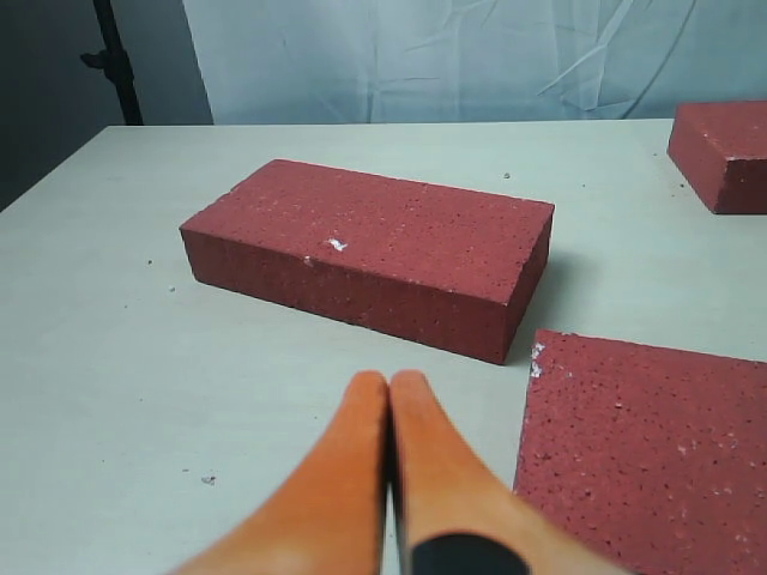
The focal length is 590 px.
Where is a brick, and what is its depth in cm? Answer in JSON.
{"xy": [429, 264], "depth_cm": 36.4}
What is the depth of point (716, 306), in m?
0.390
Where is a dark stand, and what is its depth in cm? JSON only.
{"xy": [113, 60], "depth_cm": 71.1}
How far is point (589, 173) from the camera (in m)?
0.554
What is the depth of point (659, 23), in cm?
62.1
